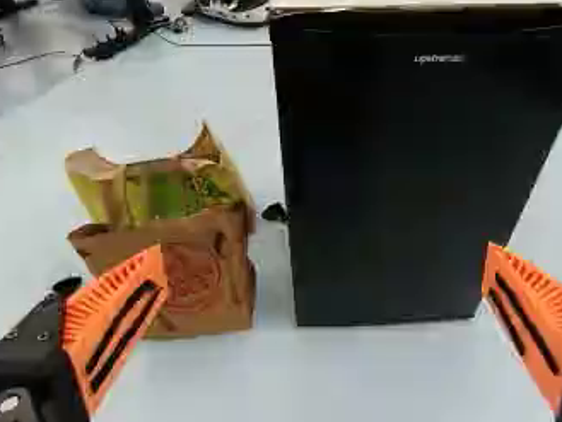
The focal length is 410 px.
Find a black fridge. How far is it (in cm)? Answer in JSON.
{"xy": [417, 169], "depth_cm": 70.1}
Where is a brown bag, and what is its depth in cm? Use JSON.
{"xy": [197, 267], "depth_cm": 94.3}
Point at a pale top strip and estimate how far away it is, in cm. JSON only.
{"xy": [424, 2], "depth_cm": 56.3}
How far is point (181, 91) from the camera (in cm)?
194.0
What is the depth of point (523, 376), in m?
0.94
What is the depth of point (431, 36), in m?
0.54
